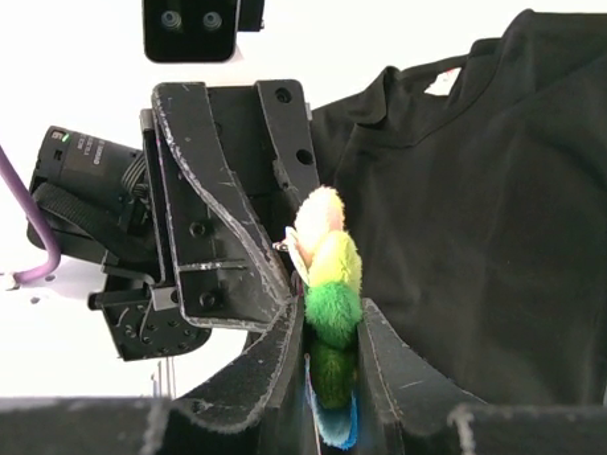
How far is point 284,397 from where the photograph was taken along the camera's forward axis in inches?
3.09

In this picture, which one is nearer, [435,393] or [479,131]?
[435,393]

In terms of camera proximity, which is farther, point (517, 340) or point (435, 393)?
point (517, 340)

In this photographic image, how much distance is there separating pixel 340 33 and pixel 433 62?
0.269 m

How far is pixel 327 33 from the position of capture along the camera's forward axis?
69.3 cm

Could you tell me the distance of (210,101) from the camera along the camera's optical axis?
0.756 ft

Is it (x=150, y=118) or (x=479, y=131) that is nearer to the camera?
(x=150, y=118)

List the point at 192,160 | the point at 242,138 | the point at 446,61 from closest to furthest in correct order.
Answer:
1. the point at 192,160
2. the point at 242,138
3. the point at 446,61

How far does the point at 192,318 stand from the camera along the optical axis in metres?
0.217

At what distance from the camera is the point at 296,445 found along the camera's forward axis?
90mm

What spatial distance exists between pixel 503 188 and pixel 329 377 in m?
0.248

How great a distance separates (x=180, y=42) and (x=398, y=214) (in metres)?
0.236

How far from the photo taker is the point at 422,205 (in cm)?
39.9

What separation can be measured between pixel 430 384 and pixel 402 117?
0.420 metres

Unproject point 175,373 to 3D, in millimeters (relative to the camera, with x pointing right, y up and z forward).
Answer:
(-187, -214, 762)

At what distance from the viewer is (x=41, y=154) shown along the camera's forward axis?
275 mm

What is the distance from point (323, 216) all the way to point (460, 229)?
23.4cm

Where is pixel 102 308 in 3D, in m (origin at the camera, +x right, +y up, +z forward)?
(-0.130, -0.053, 0.341)

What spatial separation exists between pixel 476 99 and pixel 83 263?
1.000 ft

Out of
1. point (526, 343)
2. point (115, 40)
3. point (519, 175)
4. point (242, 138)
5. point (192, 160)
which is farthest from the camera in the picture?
point (115, 40)

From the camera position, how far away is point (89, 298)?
0.348m

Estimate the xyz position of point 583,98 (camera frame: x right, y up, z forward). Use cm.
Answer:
(16.4, 7.6, 29.4)

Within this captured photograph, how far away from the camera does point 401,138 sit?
1.515 ft
